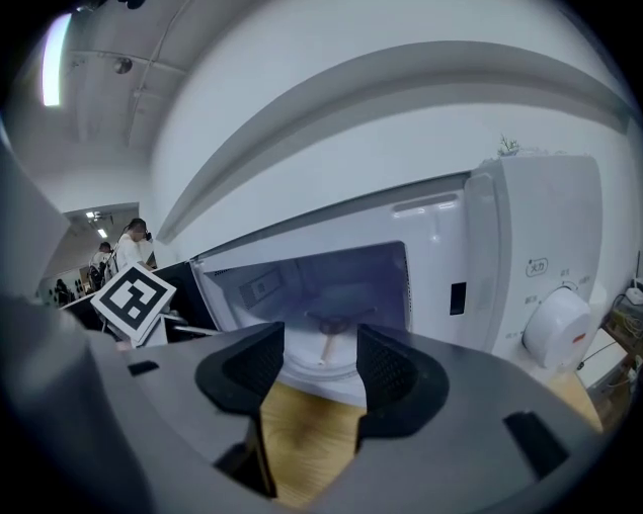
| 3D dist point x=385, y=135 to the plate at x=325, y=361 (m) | 0.657 |
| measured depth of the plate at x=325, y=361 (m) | 0.211 |
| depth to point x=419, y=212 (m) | 0.076 |
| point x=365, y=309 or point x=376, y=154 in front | point x=365, y=309 |
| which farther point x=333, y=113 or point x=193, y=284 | point x=333, y=113 |
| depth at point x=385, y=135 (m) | 0.419 |
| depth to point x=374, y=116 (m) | 0.412 |
